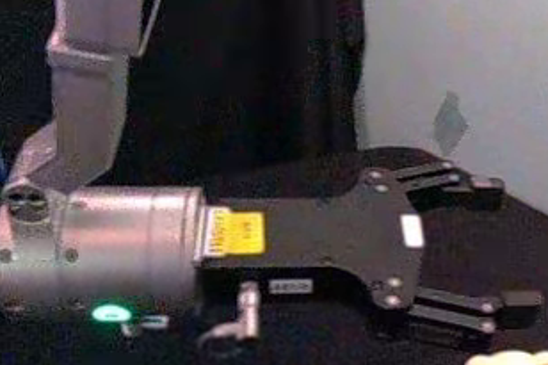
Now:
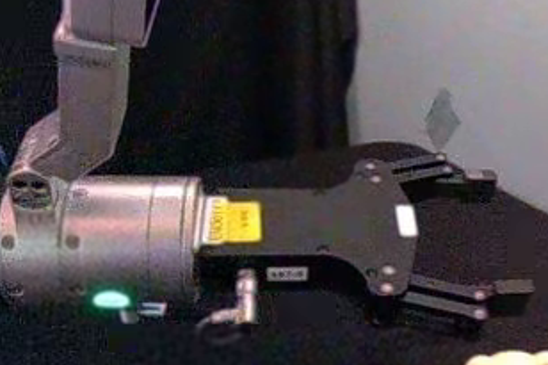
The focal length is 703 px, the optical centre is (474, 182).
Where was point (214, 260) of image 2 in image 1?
[216, 273]
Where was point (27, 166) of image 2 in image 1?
[24, 178]
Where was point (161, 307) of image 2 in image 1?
[163, 320]
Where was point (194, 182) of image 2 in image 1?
[196, 192]
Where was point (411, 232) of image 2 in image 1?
[417, 242]
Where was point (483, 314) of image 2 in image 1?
[491, 327]
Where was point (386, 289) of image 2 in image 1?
[392, 301]
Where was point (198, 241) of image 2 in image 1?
[199, 253]
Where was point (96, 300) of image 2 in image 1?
[97, 313]
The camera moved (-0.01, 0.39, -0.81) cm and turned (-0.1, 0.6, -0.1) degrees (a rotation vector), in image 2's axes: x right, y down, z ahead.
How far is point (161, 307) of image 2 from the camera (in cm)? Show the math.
Match in image 1: (163, 320)
Lens distortion: small
With the camera's turn undone = (163, 320) rotated by (0.1, -0.6, 0.1) degrees = (154, 319)
Disparity in y = 319 − 307 = 12 px
Pixels from centre = 319 − 182 = 137 px
Depth = (focal length × move down − pixels from centre × move ahead) ÷ disparity = (703 × 0.39 − 137 × (-0.81)) ÷ 12 = (274.17 − (-110.97)) ÷ 12 = 385.14 ÷ 12 = 32.1 cm
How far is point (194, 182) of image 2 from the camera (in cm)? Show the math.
Match in image 1: (196, 192)
Lens distortion: small
With the camera's turn undone = (196, 192) rotated by (0.1, -0.6, 0.1) degrees = (187, 190)
Disparity in y = 190 − 182 = 8 px, too small to triangulate
Depth ≈ 31.3 cm
